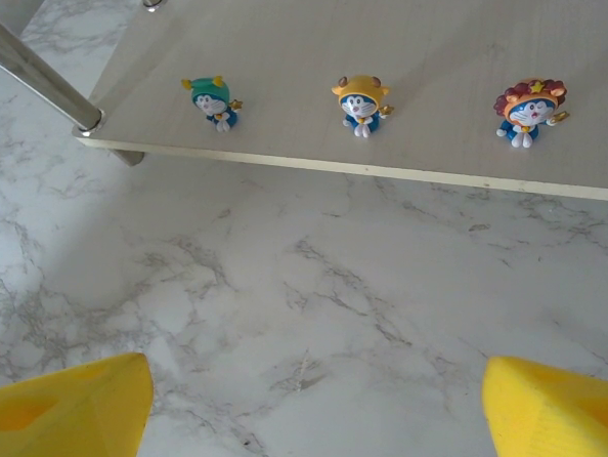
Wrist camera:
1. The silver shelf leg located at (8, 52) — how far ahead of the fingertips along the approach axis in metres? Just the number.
0.254
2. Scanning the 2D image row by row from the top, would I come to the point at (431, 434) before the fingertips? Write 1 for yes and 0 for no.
0
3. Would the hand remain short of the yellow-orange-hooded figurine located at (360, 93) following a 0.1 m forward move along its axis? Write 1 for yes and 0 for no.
1
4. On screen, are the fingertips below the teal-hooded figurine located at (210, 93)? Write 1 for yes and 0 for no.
1
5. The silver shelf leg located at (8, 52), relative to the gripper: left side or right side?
left
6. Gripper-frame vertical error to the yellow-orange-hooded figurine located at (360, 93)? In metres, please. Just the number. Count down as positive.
-0.037
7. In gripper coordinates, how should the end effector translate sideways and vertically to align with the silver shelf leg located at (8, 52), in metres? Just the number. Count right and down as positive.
-0.234, -0.061
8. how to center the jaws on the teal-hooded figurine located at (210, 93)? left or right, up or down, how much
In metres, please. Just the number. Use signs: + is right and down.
-0.082, -0.032
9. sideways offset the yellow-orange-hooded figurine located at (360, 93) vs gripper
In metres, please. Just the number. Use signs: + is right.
0.028
